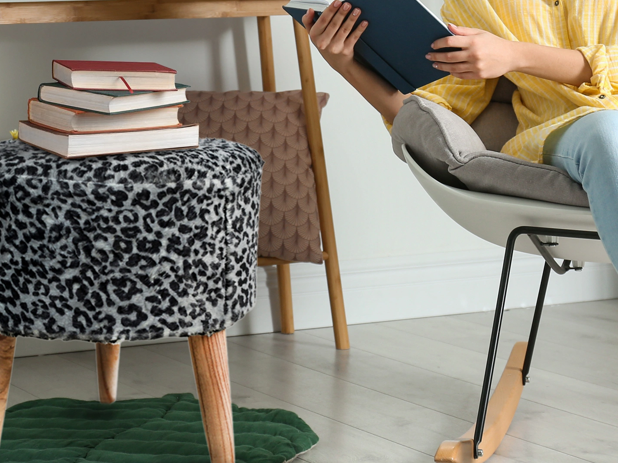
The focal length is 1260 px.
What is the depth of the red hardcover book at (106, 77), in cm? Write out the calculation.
Endpoints: (52, 74), (174, 77)
Actual size ≈ 17.7 cm
Size in the image = √((174 − 52)² + (77 − 74)²) = 122 px
Distance = focal length × actual size / size in the image = 1260 × 17.7 / 122 = 182.8 cm
